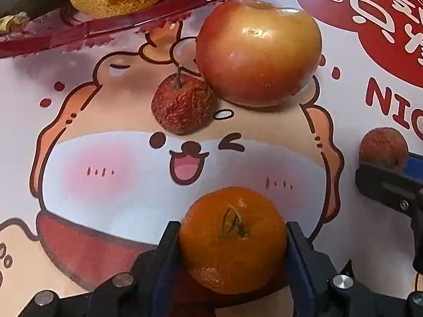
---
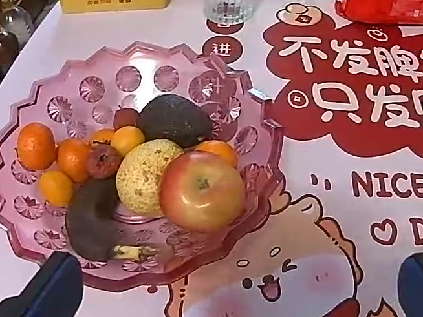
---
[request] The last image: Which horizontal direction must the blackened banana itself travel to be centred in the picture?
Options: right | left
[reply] right
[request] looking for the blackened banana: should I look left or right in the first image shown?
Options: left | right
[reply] left
